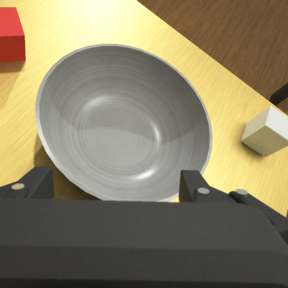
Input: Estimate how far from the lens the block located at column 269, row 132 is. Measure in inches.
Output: The camera is 12.0 in from the block located at column 269, row 132.
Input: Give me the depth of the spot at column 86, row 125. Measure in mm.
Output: The depth is 265 mm.
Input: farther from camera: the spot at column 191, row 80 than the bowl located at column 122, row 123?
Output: Yes
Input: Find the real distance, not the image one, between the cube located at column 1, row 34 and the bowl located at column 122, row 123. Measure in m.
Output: Around 0.135 m, point to point.
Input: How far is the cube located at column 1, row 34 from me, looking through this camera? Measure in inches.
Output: It's about 9.4 in away.
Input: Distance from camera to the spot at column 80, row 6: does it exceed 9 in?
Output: Yes
